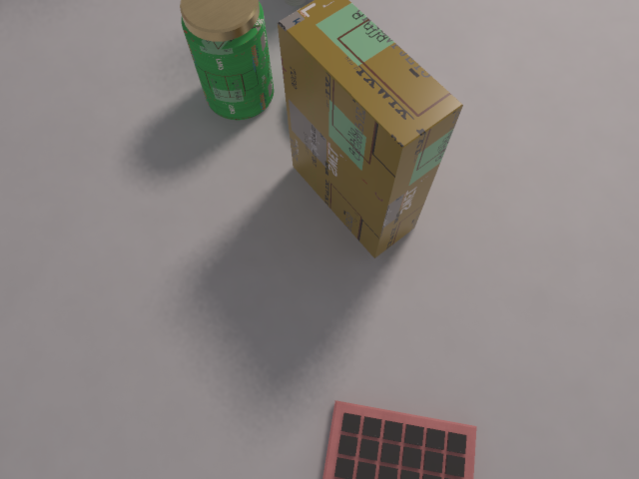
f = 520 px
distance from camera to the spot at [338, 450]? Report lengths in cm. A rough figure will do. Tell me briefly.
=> 46 cm, roughly.
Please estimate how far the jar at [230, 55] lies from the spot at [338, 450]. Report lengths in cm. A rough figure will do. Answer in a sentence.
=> The distance is about 39 cm.
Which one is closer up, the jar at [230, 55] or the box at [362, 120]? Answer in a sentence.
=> The nearer one is the box.
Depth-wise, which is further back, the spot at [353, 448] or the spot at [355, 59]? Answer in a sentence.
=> The spot at [353, 448] is further.
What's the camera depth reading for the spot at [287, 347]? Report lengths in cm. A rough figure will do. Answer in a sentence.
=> The spot at [287, 347] sits about 52 cm away.
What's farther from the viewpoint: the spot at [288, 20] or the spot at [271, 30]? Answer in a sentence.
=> The spot at [271, 30], it's more distant.
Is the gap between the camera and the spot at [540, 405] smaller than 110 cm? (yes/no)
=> yes
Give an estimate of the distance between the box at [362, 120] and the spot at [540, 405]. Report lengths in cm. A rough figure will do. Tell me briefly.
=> Approximately 32 cm.
